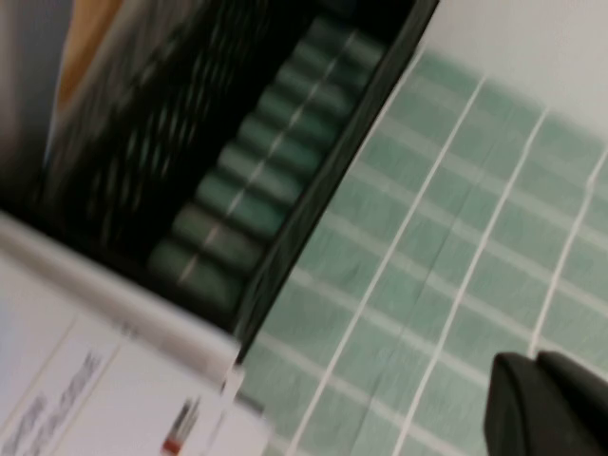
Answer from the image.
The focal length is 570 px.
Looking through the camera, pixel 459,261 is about 35 centimetres away.
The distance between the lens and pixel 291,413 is 29 centimetres.
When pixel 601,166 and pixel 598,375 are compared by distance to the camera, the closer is pixel 598,375.
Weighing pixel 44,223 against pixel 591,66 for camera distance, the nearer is pixel 44,223.
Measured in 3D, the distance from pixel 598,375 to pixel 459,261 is 10 centimetres.
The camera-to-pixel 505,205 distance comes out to 37 centimetres.
